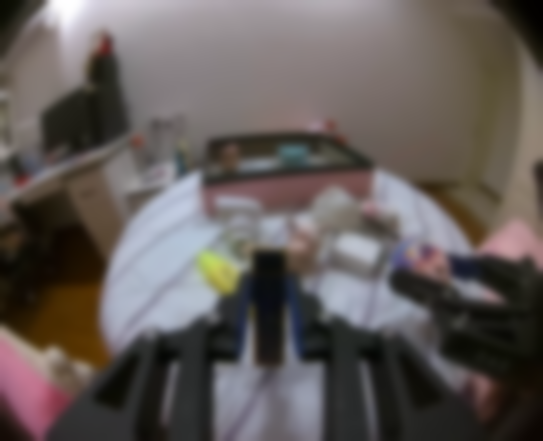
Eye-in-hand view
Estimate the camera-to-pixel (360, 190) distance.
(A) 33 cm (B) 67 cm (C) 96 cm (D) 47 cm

A

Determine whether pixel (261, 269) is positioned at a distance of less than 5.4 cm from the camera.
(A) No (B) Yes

A

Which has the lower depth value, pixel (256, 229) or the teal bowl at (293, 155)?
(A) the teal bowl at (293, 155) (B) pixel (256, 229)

B

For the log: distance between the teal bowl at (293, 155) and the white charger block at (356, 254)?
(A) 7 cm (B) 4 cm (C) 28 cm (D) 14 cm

C

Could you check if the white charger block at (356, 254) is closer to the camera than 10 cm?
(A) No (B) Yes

A

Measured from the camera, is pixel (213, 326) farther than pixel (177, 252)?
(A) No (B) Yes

A

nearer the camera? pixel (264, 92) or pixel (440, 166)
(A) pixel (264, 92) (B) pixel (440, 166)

A

